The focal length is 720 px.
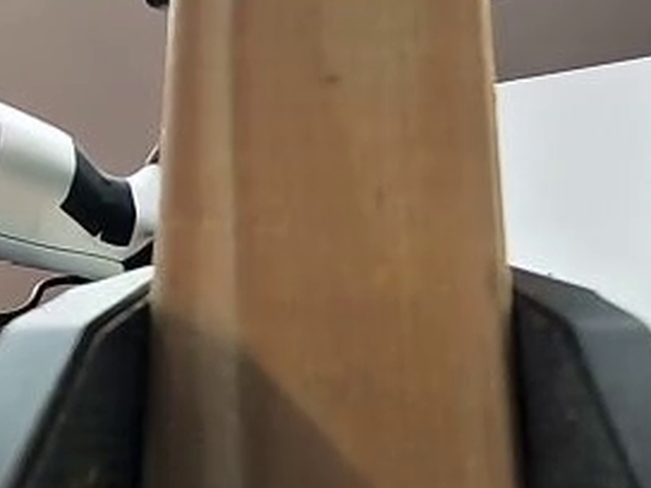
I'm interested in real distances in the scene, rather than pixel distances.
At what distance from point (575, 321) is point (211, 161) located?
46 mm

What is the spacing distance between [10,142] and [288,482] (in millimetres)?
333

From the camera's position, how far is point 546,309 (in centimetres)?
7.8

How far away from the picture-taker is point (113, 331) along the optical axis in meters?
0.077

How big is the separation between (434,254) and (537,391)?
0.74 inches

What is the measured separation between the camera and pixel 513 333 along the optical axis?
0.083 metres

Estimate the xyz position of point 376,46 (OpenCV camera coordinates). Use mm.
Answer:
(6, -25, 91)

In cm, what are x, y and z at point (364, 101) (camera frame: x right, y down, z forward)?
(0.5, -1.8, 8.9)

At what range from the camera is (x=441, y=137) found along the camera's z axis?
0.088 meters

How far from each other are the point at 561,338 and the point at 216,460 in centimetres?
3.8

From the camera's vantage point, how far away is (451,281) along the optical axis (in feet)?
0.269

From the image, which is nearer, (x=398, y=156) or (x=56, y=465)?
(x=56, y=465)

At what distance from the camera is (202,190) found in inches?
3.43

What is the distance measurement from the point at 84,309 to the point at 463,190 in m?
0.045

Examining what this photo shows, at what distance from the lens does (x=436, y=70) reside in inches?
3.53

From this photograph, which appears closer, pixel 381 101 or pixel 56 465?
pixel 56 465

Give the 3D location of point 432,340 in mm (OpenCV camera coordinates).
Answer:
(12, 11, 80)

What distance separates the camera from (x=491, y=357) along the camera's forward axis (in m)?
0.080

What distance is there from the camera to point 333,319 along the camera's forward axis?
81 mm

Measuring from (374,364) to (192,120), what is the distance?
3.8 centimetres
